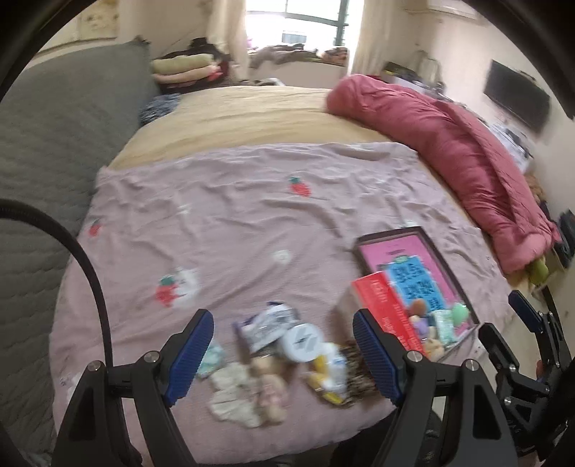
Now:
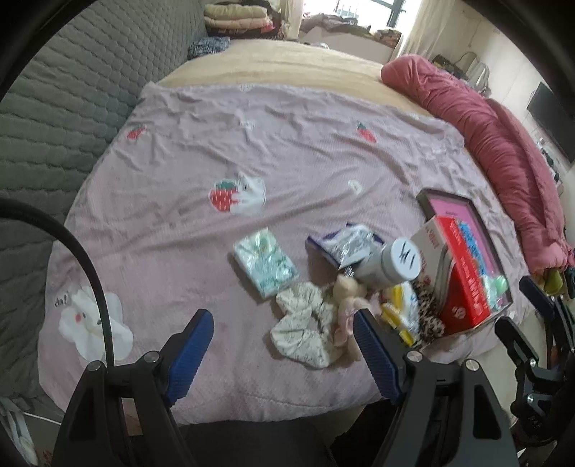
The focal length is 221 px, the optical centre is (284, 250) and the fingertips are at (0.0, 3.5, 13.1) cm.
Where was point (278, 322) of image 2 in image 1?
[213, 396]
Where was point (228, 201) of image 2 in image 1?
[169, 297]
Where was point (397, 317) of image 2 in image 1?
[319, 382]
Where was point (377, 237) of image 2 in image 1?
[296, 313]
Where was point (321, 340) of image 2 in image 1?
[249, 407]
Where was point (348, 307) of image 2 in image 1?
[264, 383]
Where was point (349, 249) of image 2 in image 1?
[262, 333]
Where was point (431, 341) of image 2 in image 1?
[363, 397]
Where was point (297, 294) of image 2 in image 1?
[225, 374]
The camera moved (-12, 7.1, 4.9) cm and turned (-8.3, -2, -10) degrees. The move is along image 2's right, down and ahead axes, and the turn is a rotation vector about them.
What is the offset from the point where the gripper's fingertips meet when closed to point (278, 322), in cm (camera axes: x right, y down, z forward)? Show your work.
Match in image 1: (213, 396)
Lens distortion: too large to triangulate
Depth ≈ 25.9 cm
Right of the camera ≈ -0.8 cm
Down from the camera ≈ 8.7 cm
From the fingertips = (right, down, depth) − fingertips = (-0.8, 8.7, 25.9) − (0.0, 3.5, 13.1) = (-0.8, 5.2, 12.8) cm
Between the fingers? no
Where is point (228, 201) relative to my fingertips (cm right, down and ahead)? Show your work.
Match in image 1: (169, 297)
Lens distortion: too large to triangulate
Depth ≈ 32.9 cm
Right of the camera ≈ -8.7 cm
Down from the camera ≈ -7.6 cm
From the fingertips = (right, down, depth) − fingertips = (-8.7, -7.6, 32.9) − (0.0, 3.5, 13.1) = (-8.7, -11.1, 19.8) cm
Between the fingers? no
